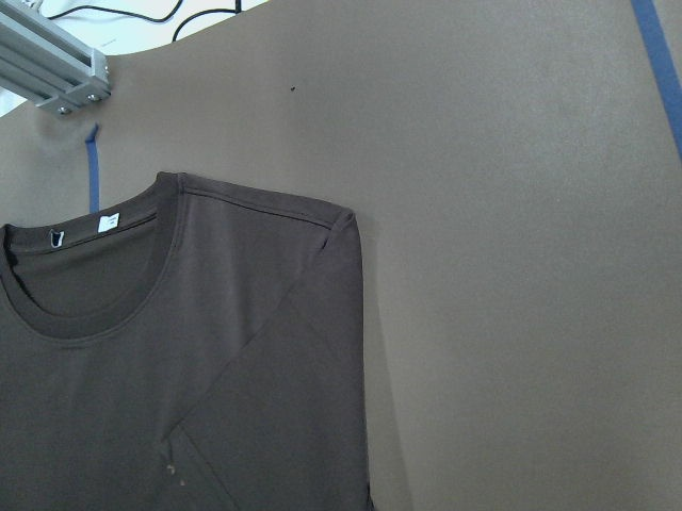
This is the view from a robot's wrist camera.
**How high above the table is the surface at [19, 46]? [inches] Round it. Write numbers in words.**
three inches

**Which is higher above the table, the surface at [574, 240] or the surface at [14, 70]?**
the surface at [14, 70]

